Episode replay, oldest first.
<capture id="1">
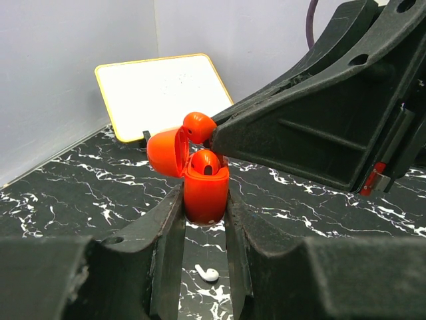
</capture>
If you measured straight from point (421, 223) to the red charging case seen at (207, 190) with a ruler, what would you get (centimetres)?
44.4 centimetres
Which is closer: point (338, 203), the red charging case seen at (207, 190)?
the red charging case seen at (207, 190)
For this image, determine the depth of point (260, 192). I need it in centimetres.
45.4 centimetres
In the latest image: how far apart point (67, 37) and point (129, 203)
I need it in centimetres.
39.1 centimetres
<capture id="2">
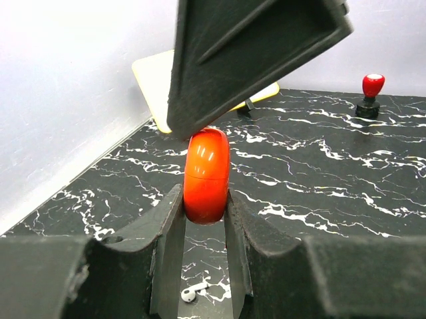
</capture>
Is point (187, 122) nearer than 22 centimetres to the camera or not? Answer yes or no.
yes
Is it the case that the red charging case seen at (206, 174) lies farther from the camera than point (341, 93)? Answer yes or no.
no
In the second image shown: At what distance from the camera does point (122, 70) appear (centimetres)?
61.8 centimetres
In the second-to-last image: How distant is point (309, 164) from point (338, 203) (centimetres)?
34.2 centimetres
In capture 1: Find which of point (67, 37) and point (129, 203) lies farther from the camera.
point (67, 37)
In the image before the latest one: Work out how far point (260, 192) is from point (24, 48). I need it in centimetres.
50.9 centimetres
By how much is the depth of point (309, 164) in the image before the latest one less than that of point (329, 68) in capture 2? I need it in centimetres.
49.4 centimetres
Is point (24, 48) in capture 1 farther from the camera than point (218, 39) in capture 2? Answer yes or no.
yes
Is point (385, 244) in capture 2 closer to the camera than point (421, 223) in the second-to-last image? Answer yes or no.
yes
